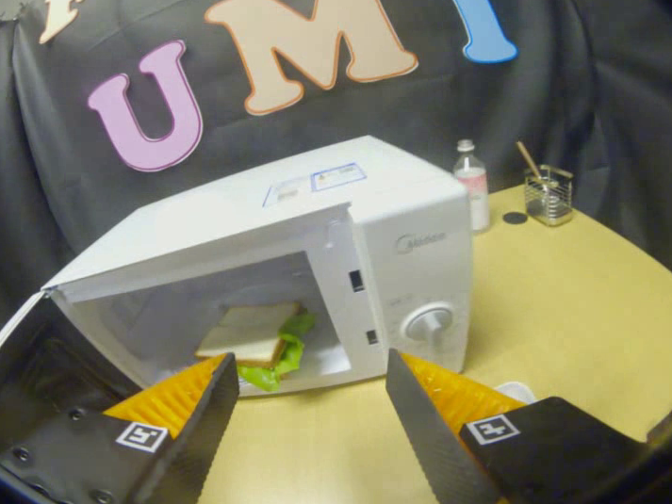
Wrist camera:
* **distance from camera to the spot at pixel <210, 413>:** 9.4cm
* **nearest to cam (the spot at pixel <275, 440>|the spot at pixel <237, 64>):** the spot at pixel <275, 440>
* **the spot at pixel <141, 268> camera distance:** 22.0cm
